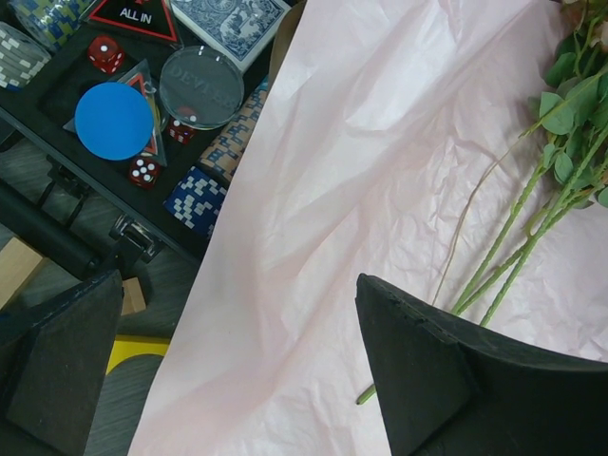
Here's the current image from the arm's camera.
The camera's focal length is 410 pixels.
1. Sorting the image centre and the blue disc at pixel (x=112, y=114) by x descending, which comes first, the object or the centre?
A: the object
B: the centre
B: the centre
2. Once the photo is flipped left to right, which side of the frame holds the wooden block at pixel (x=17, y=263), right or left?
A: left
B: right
B: right
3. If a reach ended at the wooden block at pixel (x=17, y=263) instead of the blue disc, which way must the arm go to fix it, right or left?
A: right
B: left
A: right
